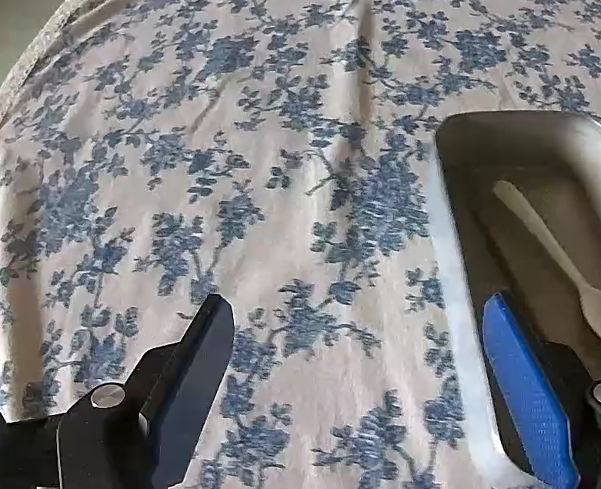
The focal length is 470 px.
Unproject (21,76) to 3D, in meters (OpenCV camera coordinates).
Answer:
(-0.306, -0.165, 0.422)

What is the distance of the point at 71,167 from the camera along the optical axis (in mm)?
342

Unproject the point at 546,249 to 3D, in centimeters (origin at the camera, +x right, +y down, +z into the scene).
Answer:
(15.1, 0.7, 26.4)

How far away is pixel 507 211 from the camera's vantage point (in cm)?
28.2

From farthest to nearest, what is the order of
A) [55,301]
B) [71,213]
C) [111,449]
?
[71,213], [55,301], [111,449]

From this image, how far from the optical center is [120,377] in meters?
0.252

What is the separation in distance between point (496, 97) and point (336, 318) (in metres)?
0.226

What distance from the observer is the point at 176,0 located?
1.543 feet

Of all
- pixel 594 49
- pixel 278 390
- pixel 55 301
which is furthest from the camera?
pixel 594 49

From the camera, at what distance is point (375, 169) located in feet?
1.033

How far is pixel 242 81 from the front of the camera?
0.377 m

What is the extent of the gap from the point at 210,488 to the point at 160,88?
31.4 centimetres

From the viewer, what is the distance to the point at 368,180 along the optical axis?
1.020ft

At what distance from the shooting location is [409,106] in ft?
1.134

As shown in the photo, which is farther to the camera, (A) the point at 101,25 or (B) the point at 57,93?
(A) the point at 101,25

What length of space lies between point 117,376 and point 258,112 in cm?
21.7

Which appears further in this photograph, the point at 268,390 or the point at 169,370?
the point at 268,390

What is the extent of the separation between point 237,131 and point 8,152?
0.696 feet

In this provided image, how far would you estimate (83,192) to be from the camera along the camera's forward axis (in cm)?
32.7

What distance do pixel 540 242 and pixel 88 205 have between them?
1.015 ft

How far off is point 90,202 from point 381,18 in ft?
1.024

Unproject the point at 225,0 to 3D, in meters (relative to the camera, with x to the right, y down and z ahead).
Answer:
(-0.088, -0.258, 0.458)

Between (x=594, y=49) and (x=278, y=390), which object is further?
(x=594, y=49)
